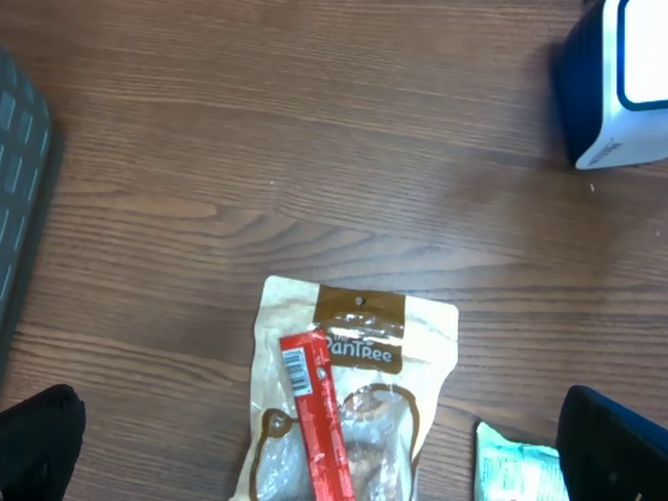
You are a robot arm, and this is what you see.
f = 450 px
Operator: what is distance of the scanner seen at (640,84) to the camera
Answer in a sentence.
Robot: The depth at the scanner seen at (640,84) is 13.2 inches.
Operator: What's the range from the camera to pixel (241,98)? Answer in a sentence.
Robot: The distance between the lens and pixel (241,98) is 15.4 inches.
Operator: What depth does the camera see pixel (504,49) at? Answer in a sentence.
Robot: The distance between the camera and pixel (504,49) comes out to 16.2 inches.
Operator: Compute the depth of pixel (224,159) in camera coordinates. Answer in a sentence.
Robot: Seen from the camera, pixel (224,159) lies at a depth of 15.0 inches.
